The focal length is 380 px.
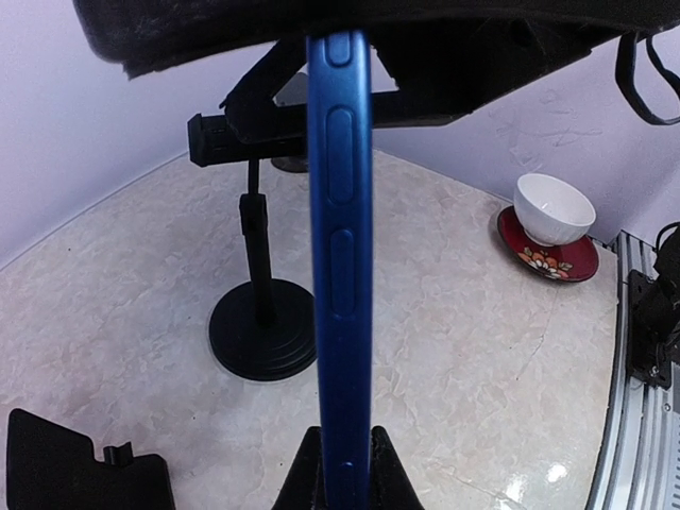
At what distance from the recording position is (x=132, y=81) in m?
0.47

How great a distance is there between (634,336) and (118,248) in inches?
25.66

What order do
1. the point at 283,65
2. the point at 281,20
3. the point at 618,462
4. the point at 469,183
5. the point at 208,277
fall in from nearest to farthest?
the point at 281,20, the point at 283,65, the point at 618,462, the point at 208,277, the point at 469,183

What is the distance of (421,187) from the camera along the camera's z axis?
1.838 ft

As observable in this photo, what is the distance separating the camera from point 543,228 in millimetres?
425

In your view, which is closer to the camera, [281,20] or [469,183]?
[281,20]

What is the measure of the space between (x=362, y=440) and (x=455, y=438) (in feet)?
0.87

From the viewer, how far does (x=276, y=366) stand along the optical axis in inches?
12.33

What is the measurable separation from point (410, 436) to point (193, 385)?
19.2cm

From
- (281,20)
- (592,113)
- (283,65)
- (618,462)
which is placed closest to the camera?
(281,20)

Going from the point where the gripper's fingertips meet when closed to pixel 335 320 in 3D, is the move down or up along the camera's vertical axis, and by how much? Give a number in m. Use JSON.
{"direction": "up", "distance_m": 0.041}

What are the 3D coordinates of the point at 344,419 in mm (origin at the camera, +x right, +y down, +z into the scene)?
(1, 28, 61)

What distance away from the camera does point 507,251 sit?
46.3 cm

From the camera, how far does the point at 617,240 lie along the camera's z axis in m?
0.53

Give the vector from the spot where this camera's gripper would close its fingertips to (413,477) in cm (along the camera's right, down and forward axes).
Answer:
(5.6, 12.3, 16.1)

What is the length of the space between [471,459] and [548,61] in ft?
0.96

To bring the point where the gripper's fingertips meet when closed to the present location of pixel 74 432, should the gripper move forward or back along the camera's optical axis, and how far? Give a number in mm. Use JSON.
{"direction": "forward", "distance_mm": 91}

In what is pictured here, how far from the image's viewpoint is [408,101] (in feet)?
0.38

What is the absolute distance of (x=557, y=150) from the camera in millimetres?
532

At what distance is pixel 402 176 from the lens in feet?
1.90

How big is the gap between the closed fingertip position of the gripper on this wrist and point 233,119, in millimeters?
102

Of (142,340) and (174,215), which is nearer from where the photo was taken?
(142,340)

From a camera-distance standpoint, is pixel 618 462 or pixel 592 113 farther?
pixel 592 113

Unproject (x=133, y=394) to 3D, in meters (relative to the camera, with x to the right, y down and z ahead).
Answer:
(-0.186, 0.125, 0.286)

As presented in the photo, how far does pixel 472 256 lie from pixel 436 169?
28.0cm

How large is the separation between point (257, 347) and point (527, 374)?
10.26 inches

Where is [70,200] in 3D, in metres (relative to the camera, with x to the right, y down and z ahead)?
(-0.417, -0.085, 0.470)
